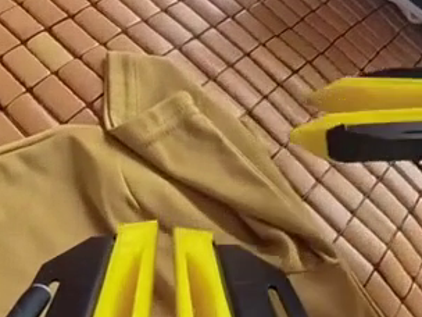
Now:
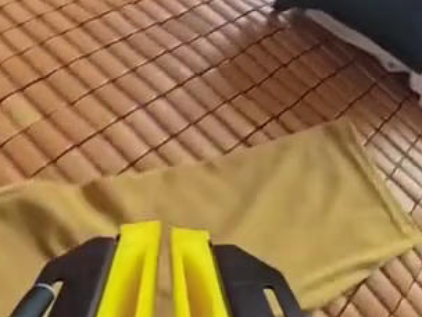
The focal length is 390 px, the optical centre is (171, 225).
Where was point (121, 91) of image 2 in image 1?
[154, 30]
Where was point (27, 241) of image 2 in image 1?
[67, 192]
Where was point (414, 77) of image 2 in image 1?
out of view
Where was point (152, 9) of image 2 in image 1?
out of view
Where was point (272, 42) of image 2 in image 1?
out of view
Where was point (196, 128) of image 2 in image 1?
[233, 70]
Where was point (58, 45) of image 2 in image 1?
out of view
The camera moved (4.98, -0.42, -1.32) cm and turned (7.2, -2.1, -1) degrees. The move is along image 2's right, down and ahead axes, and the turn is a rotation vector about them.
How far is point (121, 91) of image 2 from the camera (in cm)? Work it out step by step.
Same point in image 1: (154, 30)
Lens distortion: too large to triangulate
Depth ≈ 37.4 cm
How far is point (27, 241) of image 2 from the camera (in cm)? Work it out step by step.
Same point in image 1: (67, 192)
Lens distortion: too large to triangulate
Depth ≈ 30.1 cm
